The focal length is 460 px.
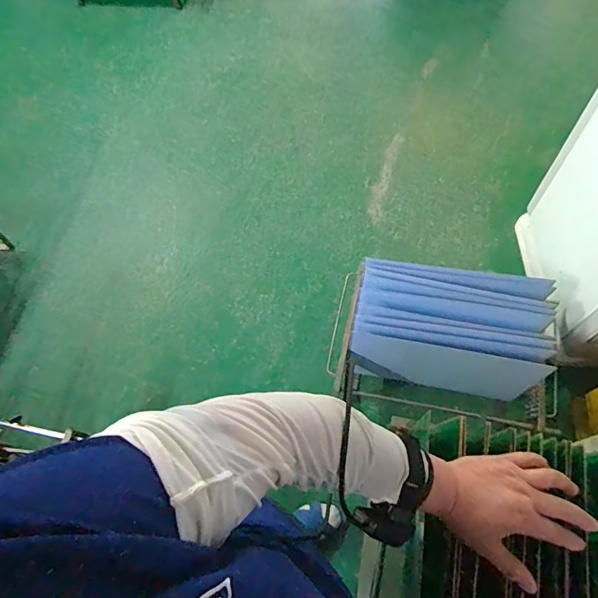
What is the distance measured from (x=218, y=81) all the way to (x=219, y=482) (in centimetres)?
221.4

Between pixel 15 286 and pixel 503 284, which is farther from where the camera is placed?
pixel 15 286

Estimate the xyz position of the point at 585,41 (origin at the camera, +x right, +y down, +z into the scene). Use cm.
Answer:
(132.7, -119.0, 214.3)

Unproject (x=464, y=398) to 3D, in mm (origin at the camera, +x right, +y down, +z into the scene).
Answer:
(540, 323, 1513)

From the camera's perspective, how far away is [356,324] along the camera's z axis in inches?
52.98

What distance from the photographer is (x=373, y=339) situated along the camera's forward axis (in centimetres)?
154.1

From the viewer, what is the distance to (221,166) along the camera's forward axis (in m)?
1.951

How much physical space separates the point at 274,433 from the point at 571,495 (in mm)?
388

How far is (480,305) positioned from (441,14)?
1715mm

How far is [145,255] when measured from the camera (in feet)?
6.125

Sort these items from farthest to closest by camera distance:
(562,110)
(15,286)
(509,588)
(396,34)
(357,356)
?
(396,34)
(562,110)
(15,286)
(357,356)
(509,588)

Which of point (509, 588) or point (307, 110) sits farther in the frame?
point (307, 110)

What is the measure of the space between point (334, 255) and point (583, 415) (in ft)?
3.240

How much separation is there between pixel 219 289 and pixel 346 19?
5.153 ft

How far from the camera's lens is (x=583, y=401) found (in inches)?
57.02

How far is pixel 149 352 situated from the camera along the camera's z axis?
1.728 metres

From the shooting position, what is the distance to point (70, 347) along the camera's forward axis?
1.752 m

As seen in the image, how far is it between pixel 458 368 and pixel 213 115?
149.3 centimetres

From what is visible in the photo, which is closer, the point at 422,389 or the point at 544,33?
the point at 422,389

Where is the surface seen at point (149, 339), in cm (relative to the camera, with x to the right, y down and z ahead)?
(-56.1, 15.4, 174.4)

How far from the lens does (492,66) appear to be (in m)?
2.158

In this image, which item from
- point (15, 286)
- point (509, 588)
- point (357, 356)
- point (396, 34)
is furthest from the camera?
point (396, 34)

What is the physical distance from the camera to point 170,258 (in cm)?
185.6
